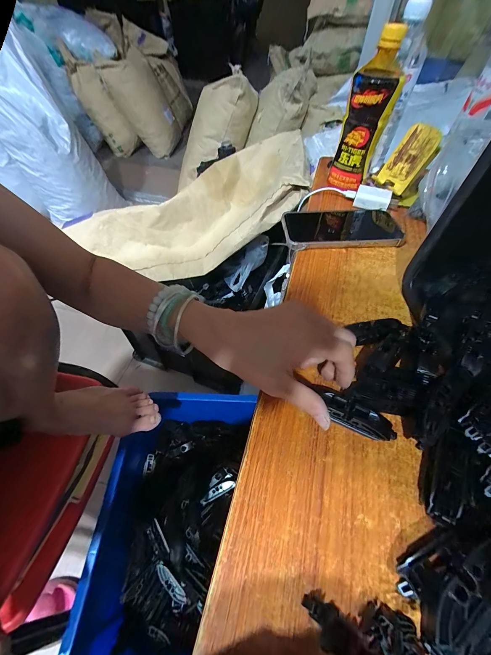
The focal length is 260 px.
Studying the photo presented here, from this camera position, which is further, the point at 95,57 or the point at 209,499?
the point at 95,57

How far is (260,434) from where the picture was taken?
221mm

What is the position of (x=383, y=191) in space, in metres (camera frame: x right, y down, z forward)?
(0.229, -0.225, 0.431)

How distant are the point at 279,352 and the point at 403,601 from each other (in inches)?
6.82

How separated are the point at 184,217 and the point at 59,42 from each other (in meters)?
1.966

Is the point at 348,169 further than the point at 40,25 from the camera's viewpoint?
No

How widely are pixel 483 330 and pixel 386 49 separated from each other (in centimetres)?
37.8

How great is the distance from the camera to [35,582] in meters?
0.379

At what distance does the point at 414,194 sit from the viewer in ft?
1.482

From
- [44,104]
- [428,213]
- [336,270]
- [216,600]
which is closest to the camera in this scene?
[216,600]

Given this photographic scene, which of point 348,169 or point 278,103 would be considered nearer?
point 348,169

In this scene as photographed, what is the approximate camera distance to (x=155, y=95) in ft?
5.726

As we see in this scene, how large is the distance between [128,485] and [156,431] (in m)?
0.112

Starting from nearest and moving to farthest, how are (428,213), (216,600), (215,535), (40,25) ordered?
(216,600) → (428,213) → (215,535) → (40,25)

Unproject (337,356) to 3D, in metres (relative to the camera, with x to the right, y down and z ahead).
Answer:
(0.067, 0.021, 0.188)

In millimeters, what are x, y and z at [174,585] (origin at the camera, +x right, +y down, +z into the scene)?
(-121, 440, 444)

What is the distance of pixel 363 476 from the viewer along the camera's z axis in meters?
0.203

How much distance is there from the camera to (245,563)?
173 millimetres

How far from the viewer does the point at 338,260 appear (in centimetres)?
35.4

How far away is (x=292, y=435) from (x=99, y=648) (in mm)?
507

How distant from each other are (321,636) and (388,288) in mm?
314

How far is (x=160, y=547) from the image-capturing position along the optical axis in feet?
1.545

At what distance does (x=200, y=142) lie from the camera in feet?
4.146
